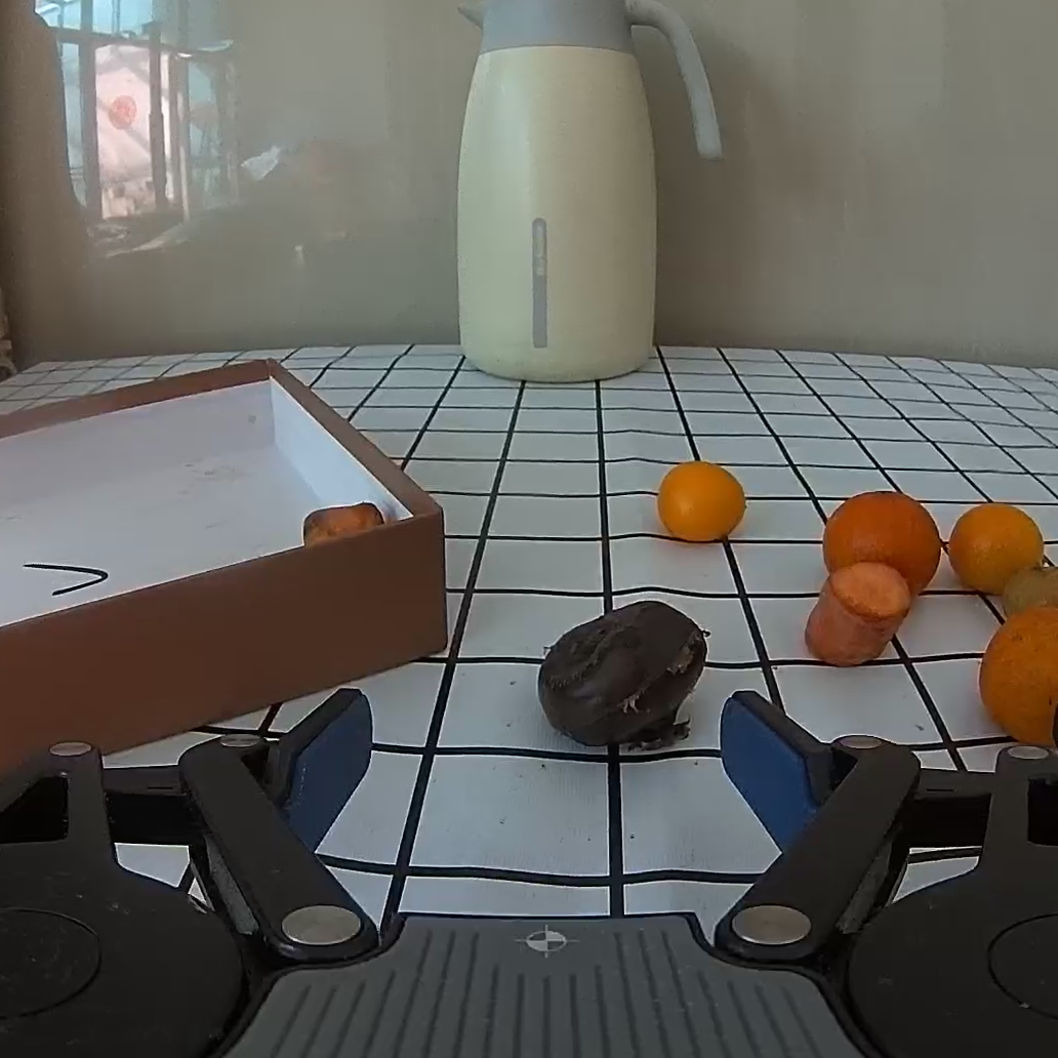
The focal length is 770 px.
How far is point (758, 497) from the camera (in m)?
0.331
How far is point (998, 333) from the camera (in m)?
0.574
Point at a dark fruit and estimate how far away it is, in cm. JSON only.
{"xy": [612, 683], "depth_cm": 17.7}
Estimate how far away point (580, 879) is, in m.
0.153
